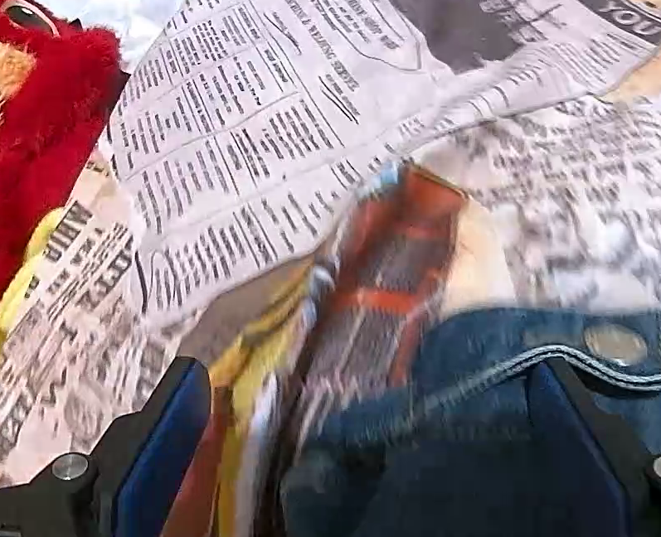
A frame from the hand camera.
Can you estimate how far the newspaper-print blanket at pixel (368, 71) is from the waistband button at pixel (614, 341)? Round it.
18 cm
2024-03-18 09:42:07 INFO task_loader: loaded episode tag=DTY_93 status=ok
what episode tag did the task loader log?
the logged episode tag is DTY_93.
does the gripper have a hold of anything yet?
not clearly, the jaws are open over some fabric
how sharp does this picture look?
a bit soft and blurry
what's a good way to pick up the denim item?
pinch a fold of the thick fabric near its stitched edge and lift slowly so it doesn't drag the other cloth along.
